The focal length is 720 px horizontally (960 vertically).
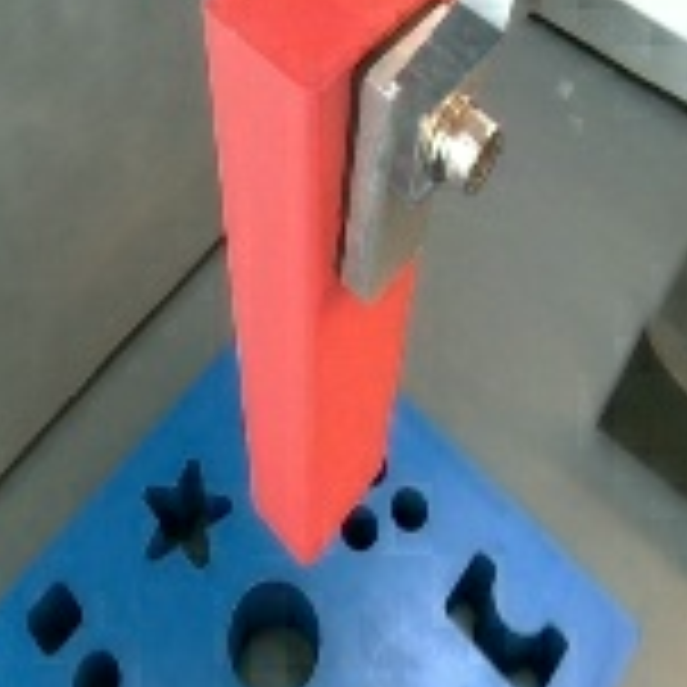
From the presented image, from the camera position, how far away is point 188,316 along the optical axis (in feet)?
1.548

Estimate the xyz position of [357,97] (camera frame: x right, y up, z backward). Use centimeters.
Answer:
(0.2, 3.1, -12.2)

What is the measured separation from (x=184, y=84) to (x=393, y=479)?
0.248 metres

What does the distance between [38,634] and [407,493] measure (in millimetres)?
192

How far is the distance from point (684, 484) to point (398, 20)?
1.215ft

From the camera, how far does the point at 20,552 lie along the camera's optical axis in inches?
15.48

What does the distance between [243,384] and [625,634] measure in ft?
0.774

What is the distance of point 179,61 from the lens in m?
0.469

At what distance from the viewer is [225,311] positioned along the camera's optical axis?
0.476 m

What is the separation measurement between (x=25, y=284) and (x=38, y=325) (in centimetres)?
2.0

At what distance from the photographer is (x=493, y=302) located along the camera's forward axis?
0.488 metres

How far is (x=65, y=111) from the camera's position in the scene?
1.386 feet

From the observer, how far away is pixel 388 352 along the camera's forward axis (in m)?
0.193

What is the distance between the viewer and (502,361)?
46.7 centimetres

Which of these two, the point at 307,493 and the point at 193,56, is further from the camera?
the point at 193,56

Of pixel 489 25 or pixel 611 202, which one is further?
pixel 611 202

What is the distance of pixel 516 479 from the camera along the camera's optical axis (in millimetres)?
430

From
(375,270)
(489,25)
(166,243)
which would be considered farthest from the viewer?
(166,243)

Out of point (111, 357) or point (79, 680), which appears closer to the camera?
point (79, 680)

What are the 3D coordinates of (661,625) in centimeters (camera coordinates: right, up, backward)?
(16.9, -11.3, -39.6)

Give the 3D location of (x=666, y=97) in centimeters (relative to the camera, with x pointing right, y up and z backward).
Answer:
(25.3, 14.5, -58.5)

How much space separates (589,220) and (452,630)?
278 mm

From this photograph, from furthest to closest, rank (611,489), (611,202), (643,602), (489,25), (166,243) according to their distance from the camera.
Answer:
(611,202), (166,243), (611,489), (643,602), (489,25)
